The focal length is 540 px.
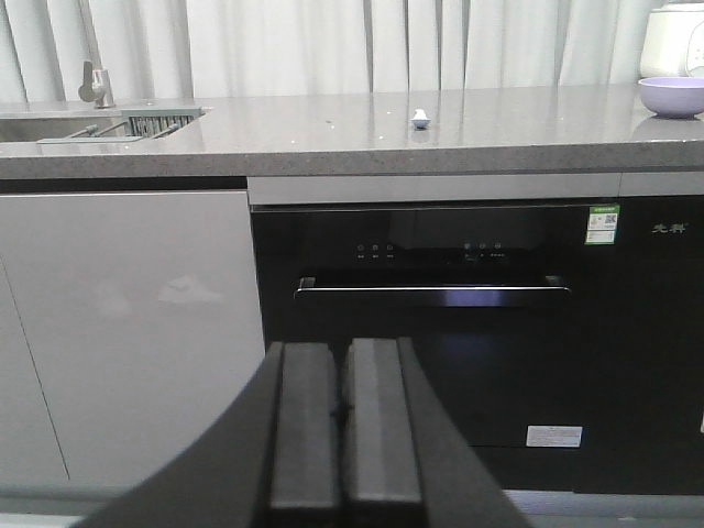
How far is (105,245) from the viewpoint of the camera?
95.3cm

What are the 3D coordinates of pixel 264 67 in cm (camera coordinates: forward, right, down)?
(145.7, -19.9, -47.2)

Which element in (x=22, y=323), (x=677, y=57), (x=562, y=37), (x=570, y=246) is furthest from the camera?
(x=562, y=37)

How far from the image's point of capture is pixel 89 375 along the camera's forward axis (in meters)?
1.070

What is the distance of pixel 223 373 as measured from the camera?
1.039 meters

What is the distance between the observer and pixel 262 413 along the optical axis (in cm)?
8.6

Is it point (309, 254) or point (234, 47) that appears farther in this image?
point (234, 47)

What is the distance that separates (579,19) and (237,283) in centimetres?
104.9

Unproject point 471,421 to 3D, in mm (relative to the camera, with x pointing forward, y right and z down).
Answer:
(1037, 252, 340)

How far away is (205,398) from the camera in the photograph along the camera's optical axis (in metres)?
1.069

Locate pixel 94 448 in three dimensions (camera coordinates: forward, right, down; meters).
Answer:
(1.147, -0.512, 0.430)

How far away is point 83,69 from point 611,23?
54.44 inches

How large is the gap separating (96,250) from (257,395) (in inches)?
37.80

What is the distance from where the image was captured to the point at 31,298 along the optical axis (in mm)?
1011

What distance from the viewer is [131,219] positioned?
929 millimetres

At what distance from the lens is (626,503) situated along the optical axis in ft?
3.588

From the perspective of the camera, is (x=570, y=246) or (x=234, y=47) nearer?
(x=570, y=246)

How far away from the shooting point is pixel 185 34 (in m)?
1.472

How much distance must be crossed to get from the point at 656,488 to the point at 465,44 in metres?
1.084

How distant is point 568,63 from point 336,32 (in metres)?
0.592

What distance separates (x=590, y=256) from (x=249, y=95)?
986 mm

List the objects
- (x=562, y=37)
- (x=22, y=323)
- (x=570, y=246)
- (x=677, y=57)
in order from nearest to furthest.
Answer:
1. (x=570, y=246)
2. (x=22, y=323)
3. (x=677, y=57)
4. (x=562, y=37)

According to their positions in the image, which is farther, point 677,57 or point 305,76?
point 305,76
